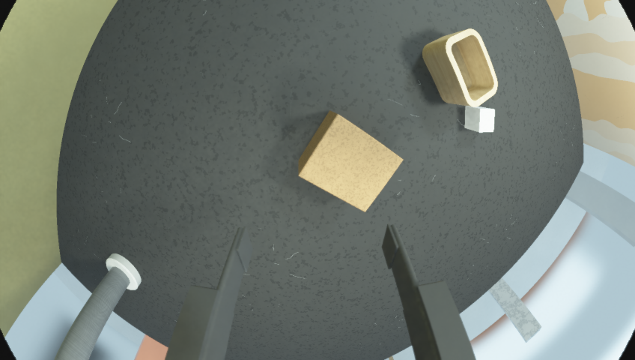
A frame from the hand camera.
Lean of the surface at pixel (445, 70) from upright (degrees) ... 0
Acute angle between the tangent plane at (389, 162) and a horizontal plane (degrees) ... 0
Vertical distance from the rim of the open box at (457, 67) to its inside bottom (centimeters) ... 4.3
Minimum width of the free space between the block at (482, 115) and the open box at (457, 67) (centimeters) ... 1.5
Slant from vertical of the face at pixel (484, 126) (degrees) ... 90
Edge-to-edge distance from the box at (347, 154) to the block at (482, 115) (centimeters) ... 13.1
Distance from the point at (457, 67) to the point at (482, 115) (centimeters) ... 8.5
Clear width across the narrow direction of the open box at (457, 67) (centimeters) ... 5.1
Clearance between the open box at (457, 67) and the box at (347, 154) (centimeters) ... 10.5
